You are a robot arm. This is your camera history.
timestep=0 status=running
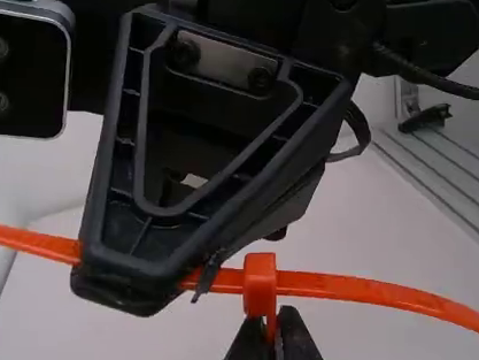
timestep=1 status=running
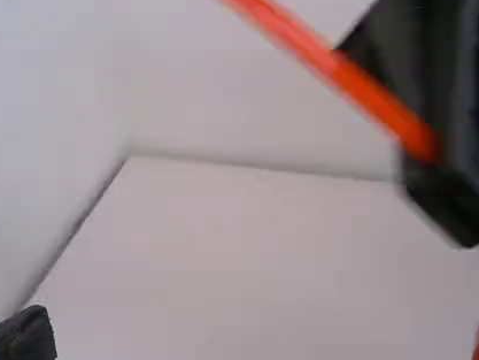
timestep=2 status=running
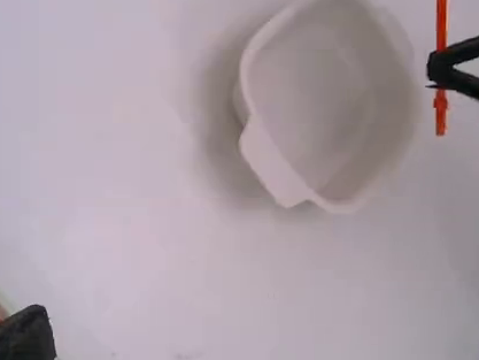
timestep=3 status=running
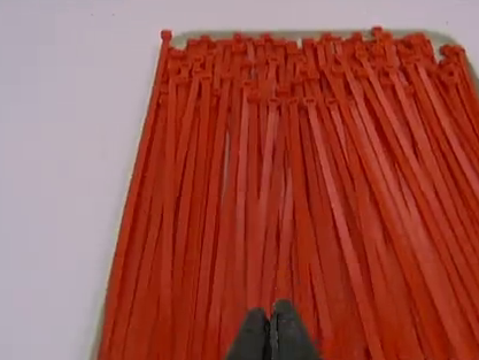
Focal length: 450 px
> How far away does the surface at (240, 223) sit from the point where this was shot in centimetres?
26
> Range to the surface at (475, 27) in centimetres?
41
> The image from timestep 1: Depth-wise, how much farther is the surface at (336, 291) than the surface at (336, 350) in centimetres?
9
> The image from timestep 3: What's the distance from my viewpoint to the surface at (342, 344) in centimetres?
22
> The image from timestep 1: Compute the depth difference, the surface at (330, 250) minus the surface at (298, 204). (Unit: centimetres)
-10
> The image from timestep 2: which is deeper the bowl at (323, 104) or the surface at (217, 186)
bowl at (323, 104)
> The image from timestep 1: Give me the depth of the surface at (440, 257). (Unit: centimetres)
69
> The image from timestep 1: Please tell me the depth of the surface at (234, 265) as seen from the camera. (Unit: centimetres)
65
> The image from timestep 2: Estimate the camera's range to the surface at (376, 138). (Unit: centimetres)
39
